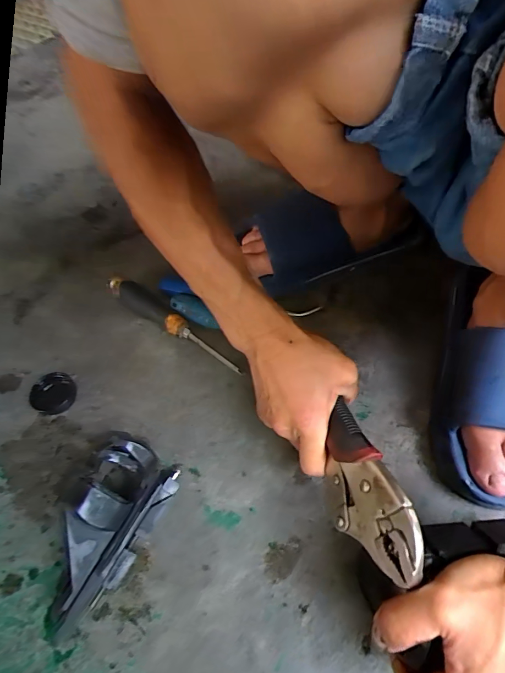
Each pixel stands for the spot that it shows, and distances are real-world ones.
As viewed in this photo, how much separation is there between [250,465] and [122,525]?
0.126 metres

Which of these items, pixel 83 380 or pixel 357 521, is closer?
pixel 357 521

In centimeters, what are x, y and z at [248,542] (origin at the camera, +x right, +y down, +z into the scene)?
(-0.3, 18.0, 35.0)

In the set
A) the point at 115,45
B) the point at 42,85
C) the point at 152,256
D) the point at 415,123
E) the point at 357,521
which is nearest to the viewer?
the point at 415,123

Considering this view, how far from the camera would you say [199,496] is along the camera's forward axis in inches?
14.62

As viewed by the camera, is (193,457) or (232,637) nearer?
(232,637)

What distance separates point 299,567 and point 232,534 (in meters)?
0.063

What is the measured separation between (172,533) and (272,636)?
111 millimetres

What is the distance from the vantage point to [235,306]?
0.344m

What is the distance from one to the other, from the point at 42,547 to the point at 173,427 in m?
0.150

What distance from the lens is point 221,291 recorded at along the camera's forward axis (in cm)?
34.1

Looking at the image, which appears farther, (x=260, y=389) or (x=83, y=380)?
(x=83, y=380)

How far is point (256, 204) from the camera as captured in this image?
0.551m

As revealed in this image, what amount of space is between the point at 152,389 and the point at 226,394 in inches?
3.15

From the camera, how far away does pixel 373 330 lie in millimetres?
479

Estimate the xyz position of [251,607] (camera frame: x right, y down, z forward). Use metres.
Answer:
(-0.001, 0.219, 0.326)

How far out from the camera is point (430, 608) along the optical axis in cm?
23.7

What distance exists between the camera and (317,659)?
0.306 metres

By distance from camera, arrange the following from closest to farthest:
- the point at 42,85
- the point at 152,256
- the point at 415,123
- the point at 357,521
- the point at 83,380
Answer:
1. the point at 415,123
2. the point at 357,521
3. the point at 83,380
4. the point at 152,256
5. the point at 42,85

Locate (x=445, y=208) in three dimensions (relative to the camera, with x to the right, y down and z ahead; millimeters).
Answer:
(168, -111, 350)

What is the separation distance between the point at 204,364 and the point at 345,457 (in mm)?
199

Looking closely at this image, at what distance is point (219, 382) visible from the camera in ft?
1.451

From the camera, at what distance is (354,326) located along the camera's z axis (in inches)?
19.02
